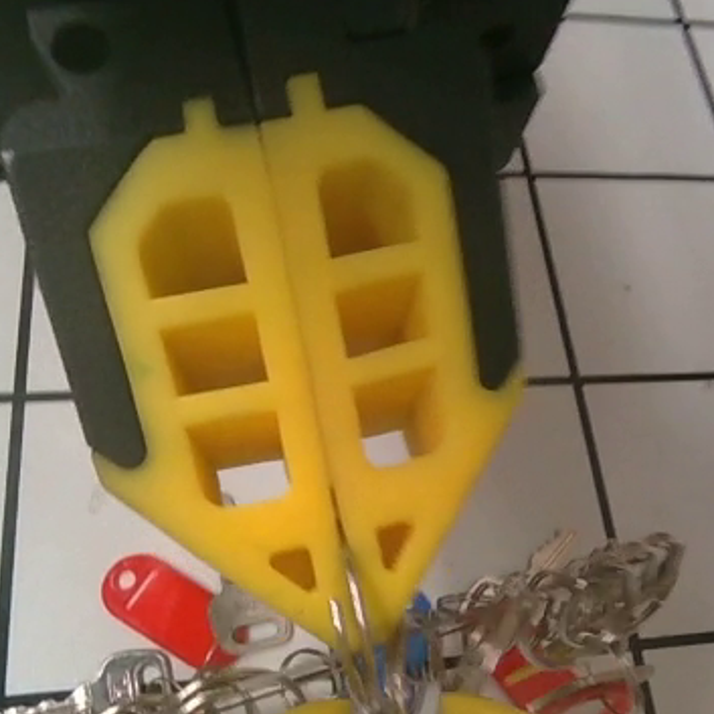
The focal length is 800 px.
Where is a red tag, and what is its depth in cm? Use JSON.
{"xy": [146, 591], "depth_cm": 24.6}
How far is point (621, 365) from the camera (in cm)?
31.0
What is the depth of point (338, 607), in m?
0.095
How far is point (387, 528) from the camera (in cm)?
9.6
